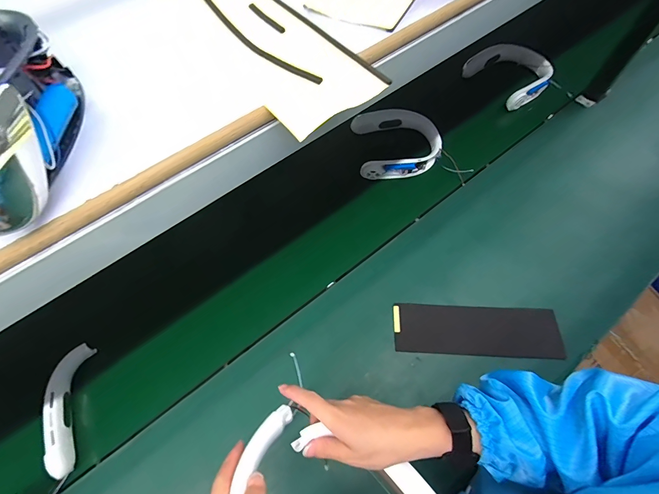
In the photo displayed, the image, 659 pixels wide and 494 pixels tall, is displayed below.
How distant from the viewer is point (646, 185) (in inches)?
41.33

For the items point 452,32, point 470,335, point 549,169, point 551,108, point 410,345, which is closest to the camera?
point 452,32

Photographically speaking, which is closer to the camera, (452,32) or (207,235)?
(452,32)

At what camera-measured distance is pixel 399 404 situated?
1.843 ft

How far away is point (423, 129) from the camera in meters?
0.84

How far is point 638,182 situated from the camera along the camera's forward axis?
1.05 meters

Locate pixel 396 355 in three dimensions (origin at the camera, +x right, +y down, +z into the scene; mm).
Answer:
(122, 198, 597)

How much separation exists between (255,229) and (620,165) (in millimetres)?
1182

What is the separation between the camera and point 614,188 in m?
1.11

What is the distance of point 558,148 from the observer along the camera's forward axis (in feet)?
3.76

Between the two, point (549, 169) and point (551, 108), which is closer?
point (551, 108)

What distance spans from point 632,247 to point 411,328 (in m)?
0.95

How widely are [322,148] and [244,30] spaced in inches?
18.62

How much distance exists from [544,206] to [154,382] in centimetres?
147.7

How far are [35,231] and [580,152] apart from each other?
1417mm

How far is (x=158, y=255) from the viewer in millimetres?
790

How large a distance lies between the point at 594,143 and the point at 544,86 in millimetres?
328

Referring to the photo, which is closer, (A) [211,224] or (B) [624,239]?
(A) [211,224]

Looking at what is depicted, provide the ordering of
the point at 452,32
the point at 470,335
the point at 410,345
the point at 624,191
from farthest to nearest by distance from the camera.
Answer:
the point at 624,191 → the point at 410,345 → the point at 470,335 → the point at 452,32

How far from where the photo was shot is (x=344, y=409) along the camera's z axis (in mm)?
350

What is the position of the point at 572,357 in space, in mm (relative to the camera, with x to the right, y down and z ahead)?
(433, 198, 582)

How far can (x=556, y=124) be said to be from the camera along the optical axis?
3.408 ft

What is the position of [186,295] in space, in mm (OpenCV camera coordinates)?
(-359, 122, 821)
